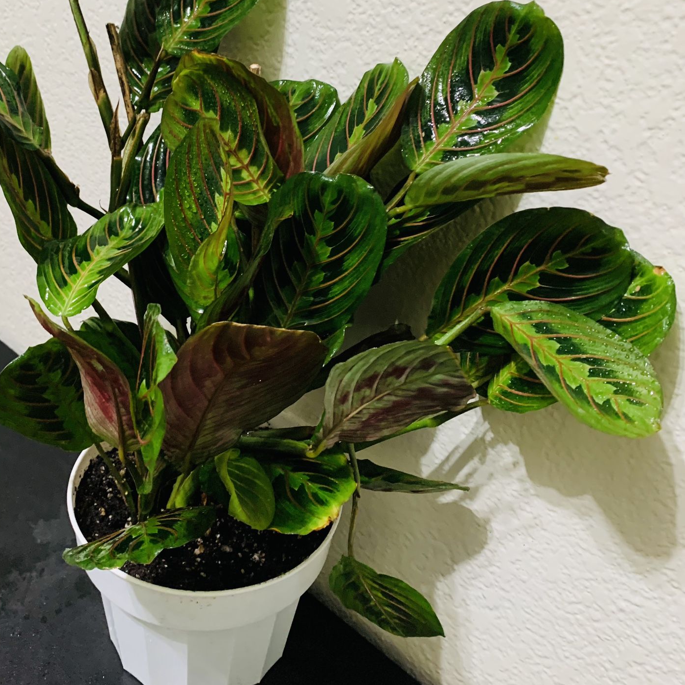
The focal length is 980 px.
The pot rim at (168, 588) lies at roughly 48 cm from the camera.
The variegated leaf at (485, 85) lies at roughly 42 cm from the camera.
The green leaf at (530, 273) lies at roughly 42 cm from the camera.
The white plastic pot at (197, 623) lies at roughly 49 cm from the camera.
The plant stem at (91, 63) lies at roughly 46 cm from the camera.
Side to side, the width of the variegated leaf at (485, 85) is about 5 cm.
